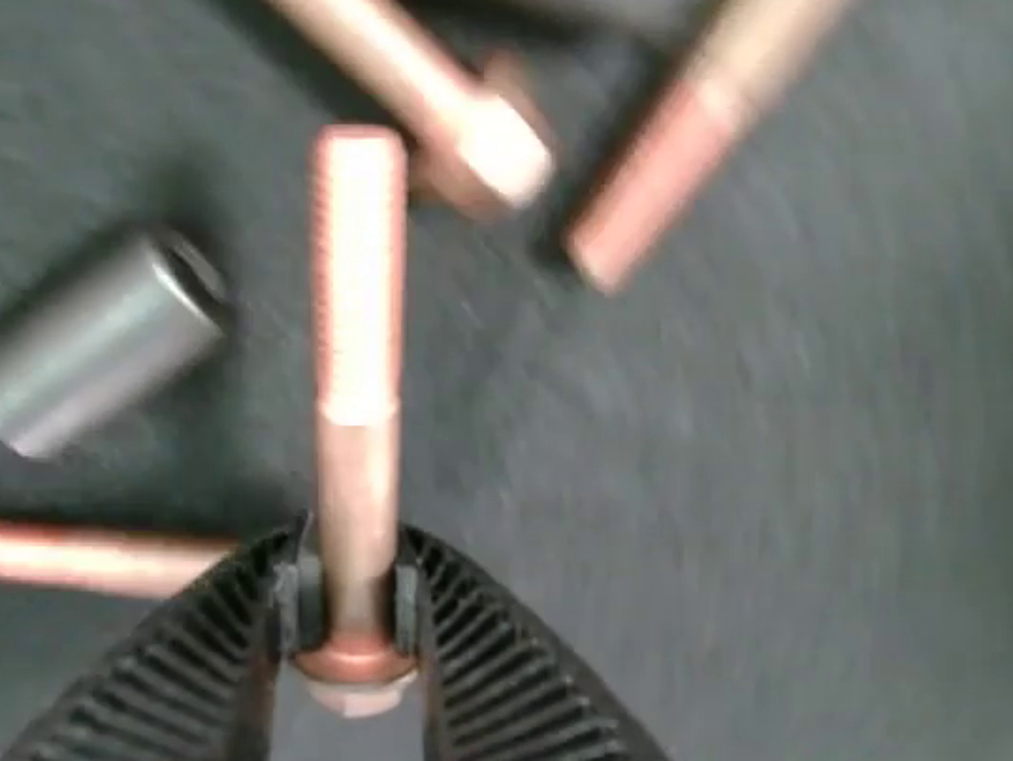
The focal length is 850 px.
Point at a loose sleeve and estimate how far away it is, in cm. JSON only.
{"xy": [95, 343], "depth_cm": 11.1}
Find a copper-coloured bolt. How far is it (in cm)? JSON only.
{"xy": [358, 366], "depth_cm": 10.2}
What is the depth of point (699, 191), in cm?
12.0
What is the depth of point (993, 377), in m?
0.140
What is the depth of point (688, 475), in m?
0.145
